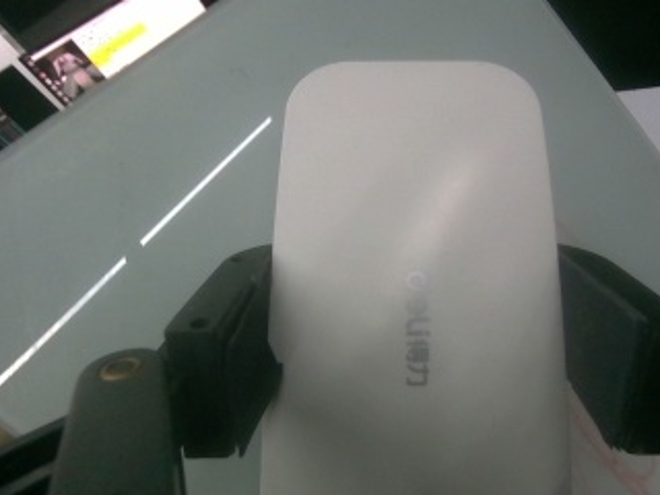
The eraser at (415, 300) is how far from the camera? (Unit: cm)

8.3

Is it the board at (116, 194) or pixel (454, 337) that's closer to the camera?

pixel (454, 337)

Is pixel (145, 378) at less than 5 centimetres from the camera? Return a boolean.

False

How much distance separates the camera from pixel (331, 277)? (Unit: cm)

8.8

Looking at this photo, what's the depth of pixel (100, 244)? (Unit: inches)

4.7

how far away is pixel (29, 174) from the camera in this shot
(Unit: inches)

4.6

